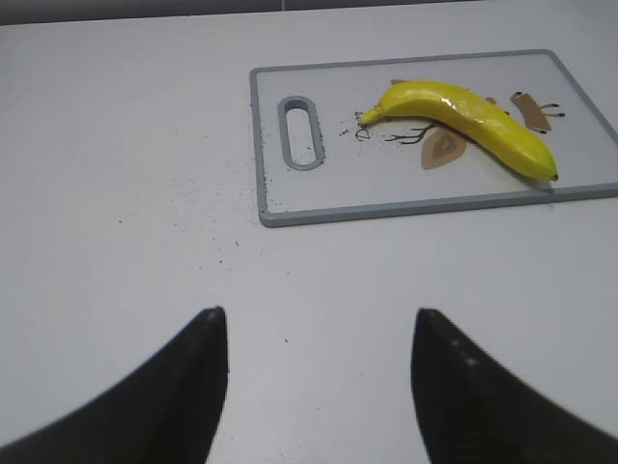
What's the camera's distance to the board at (280,208)?
Answer: About 42.0cm.
What's the camera's distance to pixel (117,206)?
Answer: About 43.4cm.
What's the camera's distance to pixel (563,140)?
Answer: About 46.4cm.
What's the camera's distance to pixel (6,226)?
Answer: About 42.2cm.
What's the camera's distance to pixel (445,43)?
Answer: About 57.8cm.
